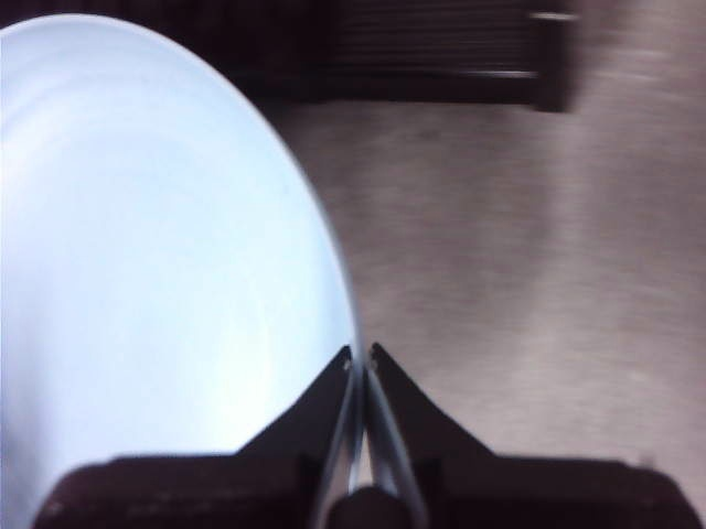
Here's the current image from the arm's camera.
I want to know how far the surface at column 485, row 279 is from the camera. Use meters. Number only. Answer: 0.231
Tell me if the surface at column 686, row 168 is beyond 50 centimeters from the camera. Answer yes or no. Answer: No
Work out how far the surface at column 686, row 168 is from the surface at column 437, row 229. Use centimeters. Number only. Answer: 10.5
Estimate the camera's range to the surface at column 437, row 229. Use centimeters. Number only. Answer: 24.1
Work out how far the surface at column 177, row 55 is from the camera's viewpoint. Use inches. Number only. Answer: 6.1
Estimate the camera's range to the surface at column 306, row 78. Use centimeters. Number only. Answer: 23.6
